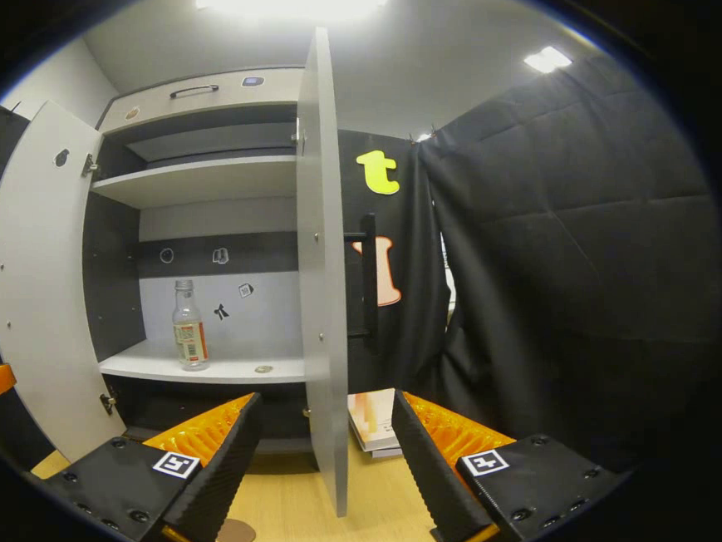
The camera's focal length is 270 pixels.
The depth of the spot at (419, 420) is 10.4 cm.
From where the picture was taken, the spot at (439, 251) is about 119.7 cm away.
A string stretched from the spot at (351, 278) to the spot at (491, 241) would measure 56.4 cm.
